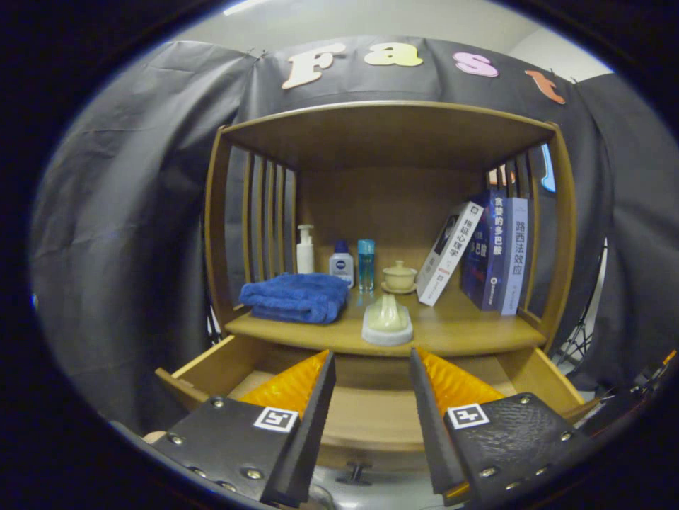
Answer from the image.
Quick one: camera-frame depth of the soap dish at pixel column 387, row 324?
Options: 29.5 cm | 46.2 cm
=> 29.5 cm
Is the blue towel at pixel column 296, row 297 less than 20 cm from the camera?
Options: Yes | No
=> No
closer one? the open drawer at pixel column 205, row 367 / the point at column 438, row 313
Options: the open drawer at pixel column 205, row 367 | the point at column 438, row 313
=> the open drawer at pixel column 205, row 367
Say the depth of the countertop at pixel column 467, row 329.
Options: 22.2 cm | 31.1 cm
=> 31.1 cm
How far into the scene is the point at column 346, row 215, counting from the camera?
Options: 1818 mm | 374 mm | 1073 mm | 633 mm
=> 633 mm
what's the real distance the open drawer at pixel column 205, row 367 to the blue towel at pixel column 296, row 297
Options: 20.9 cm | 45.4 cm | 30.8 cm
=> 20.9 cm
